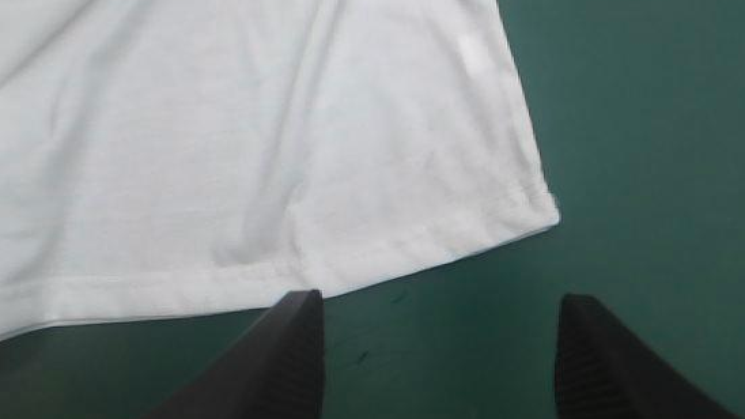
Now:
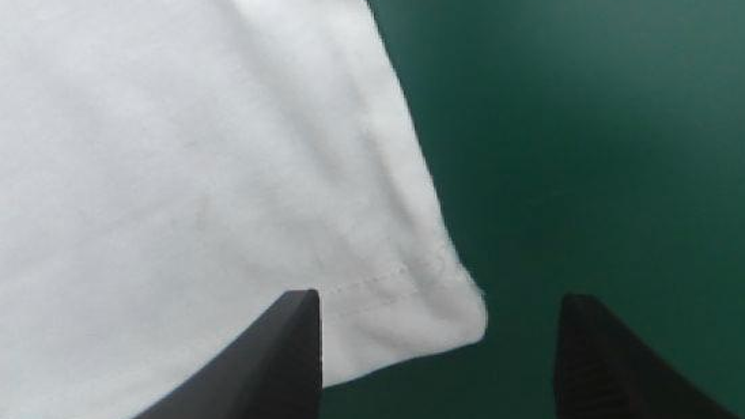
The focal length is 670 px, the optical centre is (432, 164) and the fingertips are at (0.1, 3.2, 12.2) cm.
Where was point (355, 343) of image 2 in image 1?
[494, 228]
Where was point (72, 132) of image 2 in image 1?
[381, 118]
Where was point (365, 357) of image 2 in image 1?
[499, 235]
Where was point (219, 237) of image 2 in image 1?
[435, 173]
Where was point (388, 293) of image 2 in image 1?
[513, 201]
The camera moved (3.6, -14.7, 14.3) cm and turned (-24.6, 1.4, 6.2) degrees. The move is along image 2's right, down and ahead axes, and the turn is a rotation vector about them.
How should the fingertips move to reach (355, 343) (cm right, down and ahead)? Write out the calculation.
In image 1: (494, 228)
Lens distortion: small
Corrected for the turn = (494, 228) rotated by (24.6, -1.4, -6.2) degrees = (471, -75)
Disparity in y = -75 - 343 = -418 px
Pixels from centre = -75 - 164 = -239 px
Depth = (focal length · move down - pixels from centre · move ahead) / disparity = (670 · (-14.7) - (-239) · 14.3) / (-418) = (-9849 - (-3417.7)) / (-418) = -6431.3 / (-418) = 15.4 cm
Right of the camera = (x - centre x) · depth / focal length = (355 - 432) · 15.4 / 670 = -1.8 cm
Down from the camera = (y - centre y) · depth / focal length = (343 - 164) · 15.4 / 670 = 4.1 cm
Offset = (right, down, depth) - fingertips = (-1.8, 4.1, 15.4) - (0.1, 3.2, 12.2) = (-1.9, 0.9, 3.2) cm
Would the fingertips close on that exact spot? no
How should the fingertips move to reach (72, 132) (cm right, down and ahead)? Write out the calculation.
In image 1: (381, 118)
Lens distortion: small
Corrected for the turn = (381, 118) rotated by (24.6, -1.4, -6.2) degrees = (334, -192)
Disparity in y = -192 - 132 = -324 px
Pixels from centre = -192 - 164 = -356 px
Depth = (focal length · move down - pixels from centre · move ahead) / disparity = (670 · (-14.7) - (-356) · 14.3) / (-324) = (-9849 - (-5090.8)) / (-324) = -4758.2 / (-324) = 14.7 cm
Right of the camera = (x - centre x) · depth / focal length = (72 - 432) · 14.7 / 670 = -7.9 cm
Down from the camera = (y - centre y) · depth / focal length = (132 - 164) · 14.7 / 670 = -0.7 cm
Offset = (right, down, depth) - fingertips = (-7.9, -0.7, 14.7) - (0.1, 3.2, 12.2) = (-8.0, -3.9, 2.5) cm
Would the fingertips close on that exact spot? no
